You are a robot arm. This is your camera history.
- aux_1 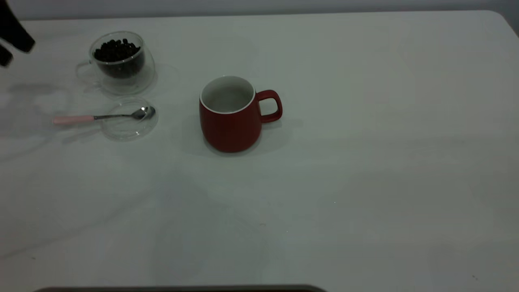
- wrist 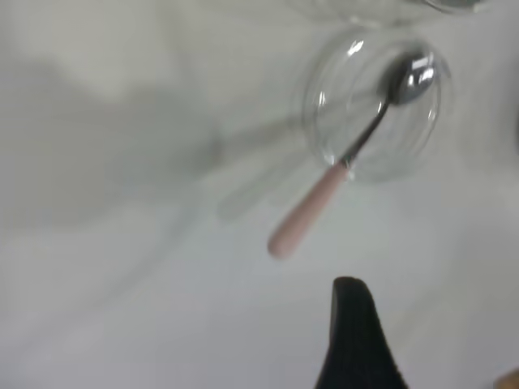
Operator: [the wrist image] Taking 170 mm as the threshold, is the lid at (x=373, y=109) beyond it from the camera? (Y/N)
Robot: Y
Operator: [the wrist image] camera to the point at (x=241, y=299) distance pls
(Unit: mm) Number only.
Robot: 292
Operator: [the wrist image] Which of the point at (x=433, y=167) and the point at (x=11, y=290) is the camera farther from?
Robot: point at (x=433, y=167)
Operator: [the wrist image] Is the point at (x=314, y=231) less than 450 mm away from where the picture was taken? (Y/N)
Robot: Y
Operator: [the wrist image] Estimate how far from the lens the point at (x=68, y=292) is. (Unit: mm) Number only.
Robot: 244
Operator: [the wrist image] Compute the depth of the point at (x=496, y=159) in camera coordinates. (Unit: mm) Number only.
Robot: 353
